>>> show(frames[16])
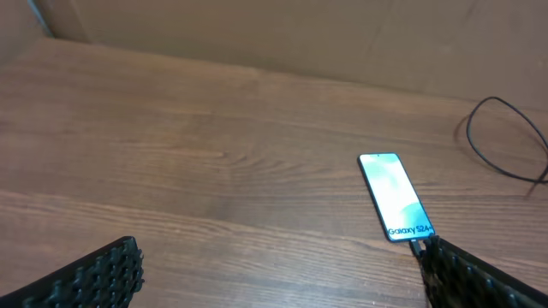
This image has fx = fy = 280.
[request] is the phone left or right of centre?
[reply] right
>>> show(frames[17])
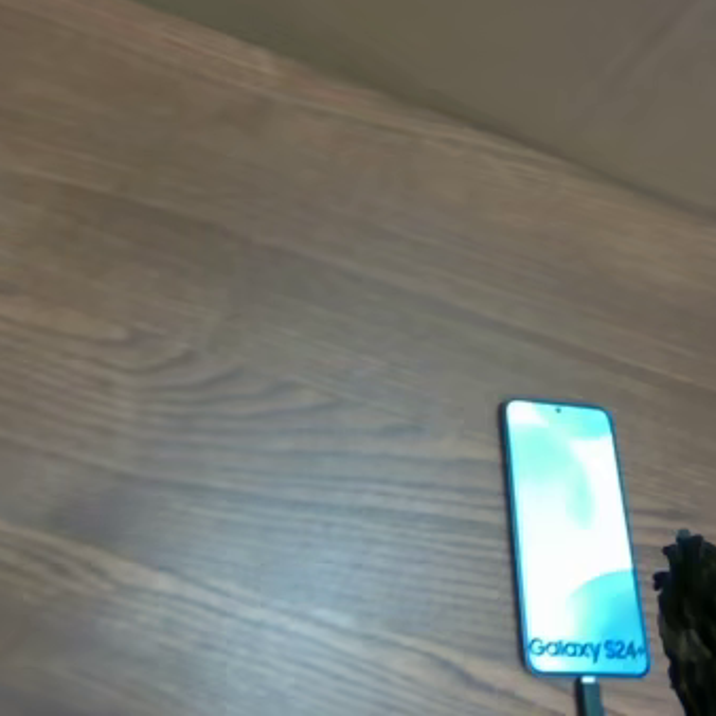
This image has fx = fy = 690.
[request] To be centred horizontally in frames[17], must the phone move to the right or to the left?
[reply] left
